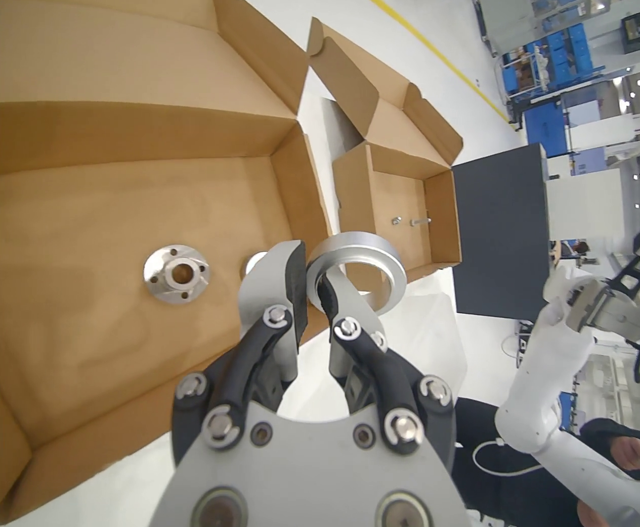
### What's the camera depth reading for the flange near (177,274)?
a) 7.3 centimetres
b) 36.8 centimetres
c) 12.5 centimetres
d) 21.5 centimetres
d) 21.5 centimetres

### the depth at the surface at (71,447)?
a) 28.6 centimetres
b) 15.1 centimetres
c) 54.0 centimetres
b) 15.1 centimetres

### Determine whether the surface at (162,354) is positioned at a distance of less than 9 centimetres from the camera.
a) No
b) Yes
a) No

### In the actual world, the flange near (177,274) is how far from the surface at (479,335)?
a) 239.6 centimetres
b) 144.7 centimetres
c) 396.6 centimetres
c) 396.6 centimetres

